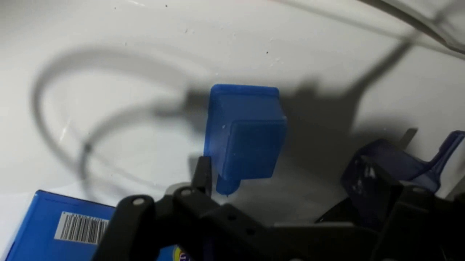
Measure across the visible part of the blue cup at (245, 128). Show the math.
True span ≈ 7.8 cm
Edge pixels: (241, 180), (249, 85)
Span in pixels = √((249 − 241)² + (180 − 85)²) = 95 px
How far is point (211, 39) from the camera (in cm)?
19.9
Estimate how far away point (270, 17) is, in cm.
20.3
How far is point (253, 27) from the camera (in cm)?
20.3
